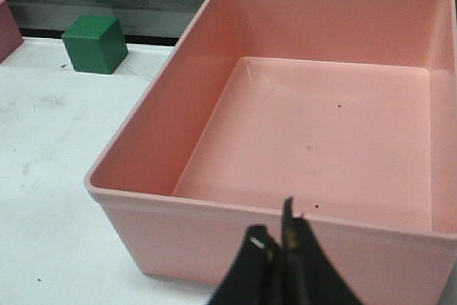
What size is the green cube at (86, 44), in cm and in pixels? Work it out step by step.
Actual size ~ 6.8 cm
Edge pixels: (64, 44), (125, 44)
Size in the image = 125 - 64 = 61 px
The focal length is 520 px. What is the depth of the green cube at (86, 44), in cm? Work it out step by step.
Distance = focal length * actual size / size in the image = 520 * 6.8 / 61 = 58.0 cm
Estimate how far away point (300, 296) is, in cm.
8.3
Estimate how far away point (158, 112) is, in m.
0.42
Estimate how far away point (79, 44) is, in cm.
59.4
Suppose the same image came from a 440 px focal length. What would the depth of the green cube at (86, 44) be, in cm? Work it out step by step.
Distance = focal length * actual size / size in the image = 440 * 6.8 / 61 = 49.0 cm
